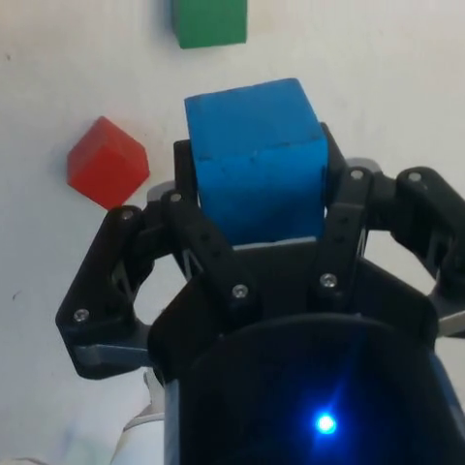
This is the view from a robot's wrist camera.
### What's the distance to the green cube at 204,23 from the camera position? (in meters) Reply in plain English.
In camera coordinates, the green cube at 204,23 has a depth of 0.414 meters.

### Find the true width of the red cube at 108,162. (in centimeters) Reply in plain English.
The span of the red cube at 108,162 from edge to edge is 6.5 centimeters.

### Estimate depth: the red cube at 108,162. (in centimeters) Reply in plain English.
The z-distance from the camera to the red cube at 108,162 is 46.9 centimeters.

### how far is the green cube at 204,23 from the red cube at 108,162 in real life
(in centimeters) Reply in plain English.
Between the red cube at 108,162 and the green cube at 204,23, the distance is 12.9 centimeters.

